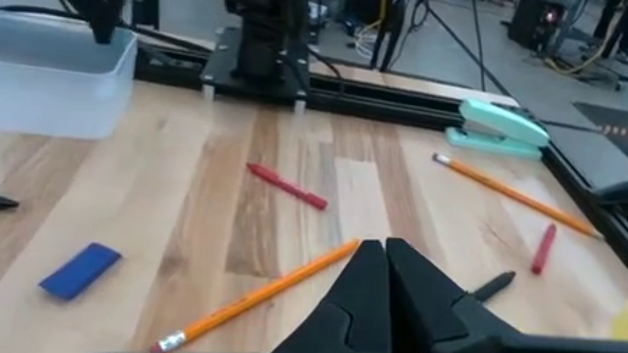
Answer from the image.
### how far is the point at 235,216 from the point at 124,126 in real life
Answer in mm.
around 168 mm

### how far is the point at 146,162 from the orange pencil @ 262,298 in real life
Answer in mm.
around 185 mm

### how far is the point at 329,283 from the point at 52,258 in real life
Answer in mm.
around 187 mm

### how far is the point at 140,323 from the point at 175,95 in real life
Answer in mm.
around 318 mm

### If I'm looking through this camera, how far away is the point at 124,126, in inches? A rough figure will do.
around 18 in

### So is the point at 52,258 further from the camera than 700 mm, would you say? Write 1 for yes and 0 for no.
0

